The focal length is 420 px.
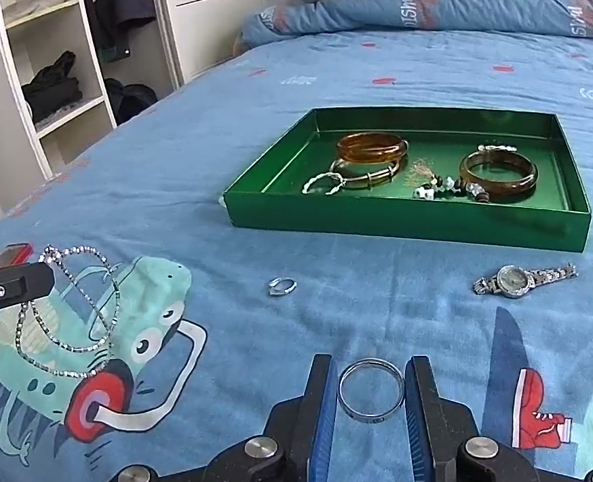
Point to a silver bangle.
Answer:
[370,390]

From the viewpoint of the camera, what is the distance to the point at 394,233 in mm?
313

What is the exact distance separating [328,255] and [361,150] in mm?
141

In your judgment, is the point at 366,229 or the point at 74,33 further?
the point at 74,33

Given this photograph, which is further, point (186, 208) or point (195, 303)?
point (186, 208)

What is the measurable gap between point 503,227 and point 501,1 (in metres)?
1.160

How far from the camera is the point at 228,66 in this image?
115.1 cm

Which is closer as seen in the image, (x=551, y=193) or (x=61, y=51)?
(x=551, y=193)

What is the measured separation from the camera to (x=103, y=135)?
4.656ft

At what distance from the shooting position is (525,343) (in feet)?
0.683

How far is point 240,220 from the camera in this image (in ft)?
1.218

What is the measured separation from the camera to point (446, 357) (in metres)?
0.218

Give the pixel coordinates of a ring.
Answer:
[280, 286]

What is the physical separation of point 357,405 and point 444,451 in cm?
14.7

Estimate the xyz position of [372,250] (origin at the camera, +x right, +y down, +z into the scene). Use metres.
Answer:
(0.057, 0.007, 0.310)

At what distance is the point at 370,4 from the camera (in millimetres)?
1221

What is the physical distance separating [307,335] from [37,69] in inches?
67.40

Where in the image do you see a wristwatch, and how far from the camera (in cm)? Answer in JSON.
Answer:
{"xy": [512, 279], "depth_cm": 24.6}

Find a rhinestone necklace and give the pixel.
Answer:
[73,318]

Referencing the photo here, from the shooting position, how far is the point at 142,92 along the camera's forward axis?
1.595m

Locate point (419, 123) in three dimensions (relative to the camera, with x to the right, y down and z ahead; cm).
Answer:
(14.2, -14.2, 46.8)
